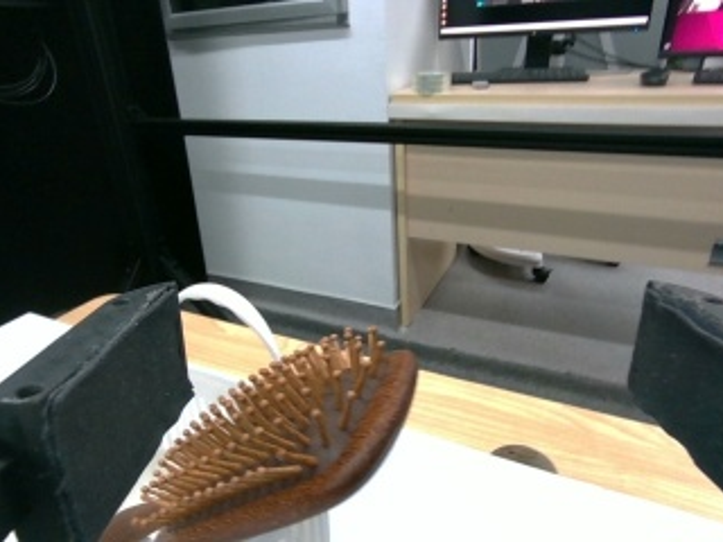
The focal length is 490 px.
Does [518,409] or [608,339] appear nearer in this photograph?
[518,409]

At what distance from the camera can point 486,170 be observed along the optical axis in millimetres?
1295

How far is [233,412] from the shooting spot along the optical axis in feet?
0.602

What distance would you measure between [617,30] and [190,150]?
1.346m

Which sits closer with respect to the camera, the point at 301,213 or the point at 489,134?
the point at 489,134

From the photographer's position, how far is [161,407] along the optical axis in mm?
87

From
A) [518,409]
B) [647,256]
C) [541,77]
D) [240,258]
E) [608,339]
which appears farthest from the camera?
[240,258]

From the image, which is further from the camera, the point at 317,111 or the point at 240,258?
the point at 240,258

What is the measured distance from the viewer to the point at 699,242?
3.799 feet

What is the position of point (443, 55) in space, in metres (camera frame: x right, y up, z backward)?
(0.279, 0.730, -1.654)

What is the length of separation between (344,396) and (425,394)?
0.283 meters

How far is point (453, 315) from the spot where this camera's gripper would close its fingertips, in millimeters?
1577

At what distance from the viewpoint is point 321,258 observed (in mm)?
1611

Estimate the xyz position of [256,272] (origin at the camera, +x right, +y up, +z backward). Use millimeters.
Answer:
(-373, -4, -1754)

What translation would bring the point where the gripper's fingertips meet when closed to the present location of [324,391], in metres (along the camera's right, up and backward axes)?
(-0.023, -0.036, -0.061)

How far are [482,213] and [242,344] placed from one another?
0.993 metres

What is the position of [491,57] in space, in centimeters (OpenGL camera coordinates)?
(51.7, 85.0, -194.3)

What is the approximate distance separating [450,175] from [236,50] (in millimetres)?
722

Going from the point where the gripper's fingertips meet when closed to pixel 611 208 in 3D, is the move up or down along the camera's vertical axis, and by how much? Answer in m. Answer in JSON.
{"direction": "up", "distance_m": 0.161}

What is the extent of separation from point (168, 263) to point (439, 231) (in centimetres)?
84.7

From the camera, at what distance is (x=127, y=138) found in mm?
1368

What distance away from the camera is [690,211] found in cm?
113.5

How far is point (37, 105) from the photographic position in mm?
1294

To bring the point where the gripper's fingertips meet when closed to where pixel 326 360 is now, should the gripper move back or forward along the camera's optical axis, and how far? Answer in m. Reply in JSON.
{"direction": "forward", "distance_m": 0.073}

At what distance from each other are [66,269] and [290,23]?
96.2 centimetres

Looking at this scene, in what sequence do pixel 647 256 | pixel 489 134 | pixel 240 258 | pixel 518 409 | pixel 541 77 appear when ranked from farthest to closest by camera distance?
pixel 240 258 → pixel 541 77 → pixel 647 256 → pixel 489 134 → pixel 518 409

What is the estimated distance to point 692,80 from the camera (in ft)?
3.850
